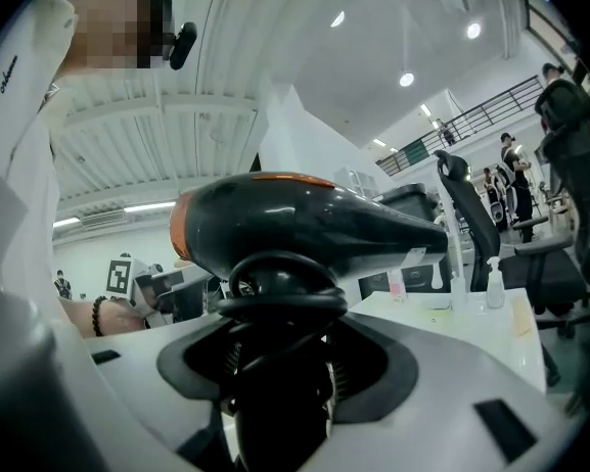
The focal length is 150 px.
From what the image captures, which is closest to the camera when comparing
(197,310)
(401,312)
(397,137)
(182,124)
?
(197,310)

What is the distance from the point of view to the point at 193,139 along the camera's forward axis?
1.804 m

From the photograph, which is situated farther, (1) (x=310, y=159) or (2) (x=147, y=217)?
(2) (x=147, y=217)

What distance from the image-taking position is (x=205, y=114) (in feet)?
4.879

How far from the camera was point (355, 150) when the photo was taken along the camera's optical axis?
3419mm

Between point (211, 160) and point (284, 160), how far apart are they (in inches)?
84.44

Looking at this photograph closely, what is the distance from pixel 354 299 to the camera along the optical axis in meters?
0.933

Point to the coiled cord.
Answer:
(277, 293)

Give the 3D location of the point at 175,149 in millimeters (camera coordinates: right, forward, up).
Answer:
(-1833, 1826, 1362)

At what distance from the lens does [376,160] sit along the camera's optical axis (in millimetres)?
6214

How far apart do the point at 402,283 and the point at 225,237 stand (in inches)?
30.86

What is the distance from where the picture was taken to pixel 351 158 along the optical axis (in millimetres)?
3195

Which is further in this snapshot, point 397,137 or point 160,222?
point 397,137

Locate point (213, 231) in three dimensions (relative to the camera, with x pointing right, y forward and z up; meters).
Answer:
(-0.050, 0.087, 0.003)

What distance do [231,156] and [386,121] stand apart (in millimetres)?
6289

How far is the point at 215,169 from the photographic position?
2691 millimetres

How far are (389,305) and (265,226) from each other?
812mm

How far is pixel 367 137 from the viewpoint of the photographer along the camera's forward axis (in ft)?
18.647
